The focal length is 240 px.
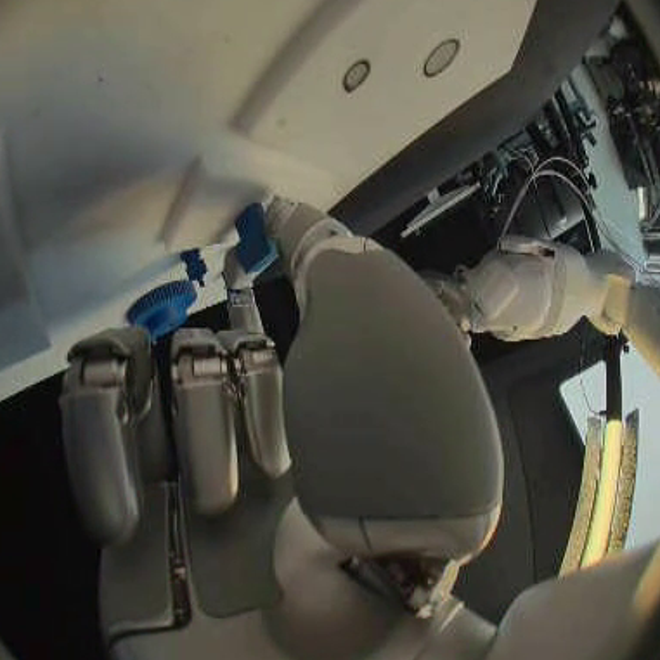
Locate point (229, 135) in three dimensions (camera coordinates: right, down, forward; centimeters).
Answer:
(-3.6, -5.8, 6.8)

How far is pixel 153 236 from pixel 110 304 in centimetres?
6.3

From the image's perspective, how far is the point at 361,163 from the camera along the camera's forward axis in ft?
0.520

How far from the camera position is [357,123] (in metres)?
0.104

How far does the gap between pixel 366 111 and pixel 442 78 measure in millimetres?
57

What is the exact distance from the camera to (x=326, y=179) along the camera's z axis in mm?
150

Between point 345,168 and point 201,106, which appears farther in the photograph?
point 345,168

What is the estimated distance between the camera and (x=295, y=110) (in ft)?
0.233

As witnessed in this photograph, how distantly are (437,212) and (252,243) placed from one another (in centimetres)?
146.4

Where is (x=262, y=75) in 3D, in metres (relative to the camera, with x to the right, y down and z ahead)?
(-0.019, -0.065, 0.054)

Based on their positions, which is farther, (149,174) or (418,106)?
(418,106)

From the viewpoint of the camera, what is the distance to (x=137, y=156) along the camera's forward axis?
4.8 cm

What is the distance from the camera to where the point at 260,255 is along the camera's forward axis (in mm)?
113

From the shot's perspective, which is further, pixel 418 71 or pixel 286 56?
pixel 418 71

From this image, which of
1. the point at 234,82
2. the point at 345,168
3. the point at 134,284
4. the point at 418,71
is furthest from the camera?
the point at 345,168

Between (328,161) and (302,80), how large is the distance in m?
0.070

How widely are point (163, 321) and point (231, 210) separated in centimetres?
10.0

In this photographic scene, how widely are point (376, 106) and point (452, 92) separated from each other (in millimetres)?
79

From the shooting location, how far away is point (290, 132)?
82 millimetres

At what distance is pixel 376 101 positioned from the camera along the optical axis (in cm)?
9.3

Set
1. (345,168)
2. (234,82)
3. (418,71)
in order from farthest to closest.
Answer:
1. (345,168)
2. (418,71)
3. (234,82)

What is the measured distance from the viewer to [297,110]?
72 millimetres

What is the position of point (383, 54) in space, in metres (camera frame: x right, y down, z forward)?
(0.024, -0.083, 0.063)
